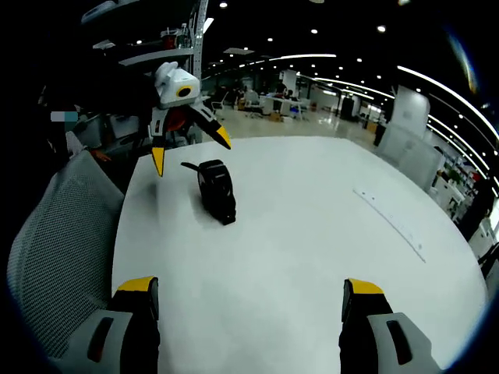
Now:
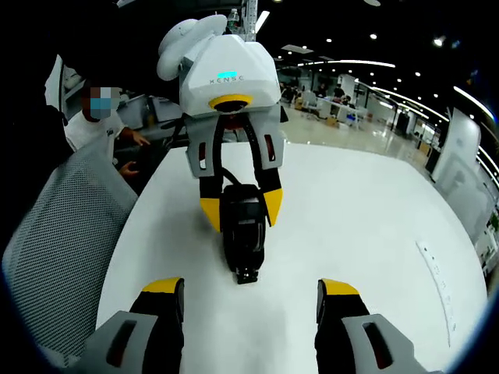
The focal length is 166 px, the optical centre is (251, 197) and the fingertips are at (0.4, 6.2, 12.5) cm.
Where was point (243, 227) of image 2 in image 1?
[219, 178]
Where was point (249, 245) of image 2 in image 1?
[225, 187]
